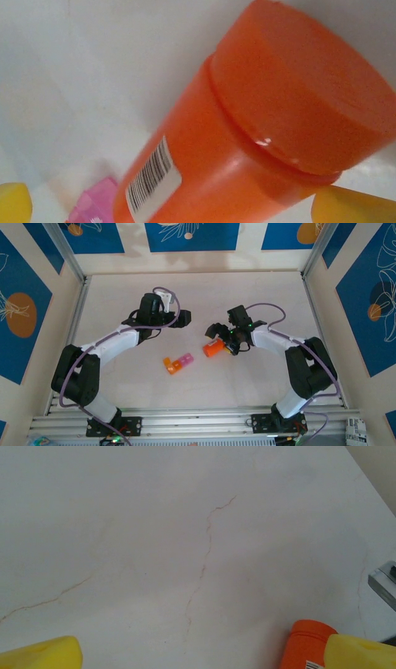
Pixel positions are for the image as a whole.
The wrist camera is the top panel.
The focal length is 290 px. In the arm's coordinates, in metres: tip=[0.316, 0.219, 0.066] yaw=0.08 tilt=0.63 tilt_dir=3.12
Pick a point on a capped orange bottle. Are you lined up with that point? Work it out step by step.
Capped orange bottle: pixel (250, 139)
Going straight down, the gripper lands at: (171, 198)
Offset right in the image ≈ 0.021 m
Offset up in the image ≈ 0.028 m
Image right, in the arm's axes = (cos(yaw), sin(yaw)) = (cos(0.08), sin(0.08)) = (0.997, 0.080)
Image up, in the arm's axes = (-sin(yaw), cos(yaw)) = (-0.080, 0.997)
Move = offset right · image right + offset up · image up = 0.021 · (0.997, 0.080) + 0.028 · (-0.080, 0.997) = (0.019, 0.030) m
Target = tip + move = (0.316, 0.219) + (0.019, 0.030) = (0.335, 0.249) m
Length of the move = √(0.019² + 0.030²) = 0.036 m
Lined up (within 0.02 m)? 0.036 ≥ 0.02, so no
